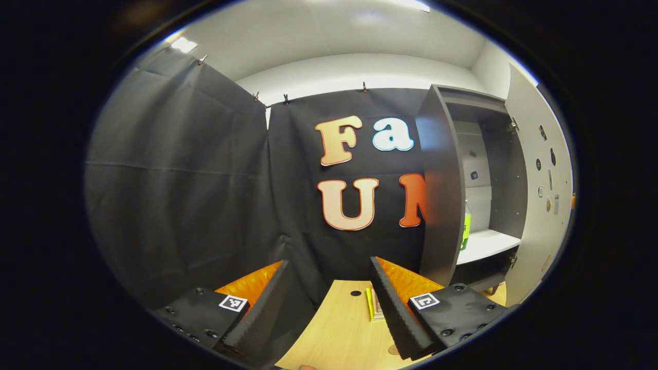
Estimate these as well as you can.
Query: how far behind the surface at <446, 190>, depth-wise, is the surface at <299, 162>?
1. 57.0 cm
2. 491.6 cm
3. 116.9 cm
4. 239.7 cm
Result: 1. 57.0 cm
Query: What's the range from the camera to the cabinet at <442, 190>?
1. 95.3 cm
2. 47.5 cm
3. 383.7 cm
4. 191.2 cm
Result: 2. 47.5 cm
Query: How much distance separates the camera from the surface at <259, 302>?
1. 20.7 cm
2. 7.3 cm
3. 12.3 cm
4. 35.0 cm
Result: 2. 7.3 cm
Query: At what distance from the camera does the surface at <236, 91> appear?
1. 32.5 cm
2. 8.0 cm
3. 16.1 cm
4. 65.6 cm
Result: 4. 65.6 cm
Query: Give the depth of the surface at <388, 275> relative to the camera.
1. 30.0 cm
2. 18.0 cm
3. 10.8 cm
Result: 3. 10.8 cm
Query: At what distance from the camera does the surface at <247, 95> appear?
1. 174.1 cm
2. 260.8 cm
3. 116.2 cm
4. 77.6 cm
Result: 4. 77.6 cm
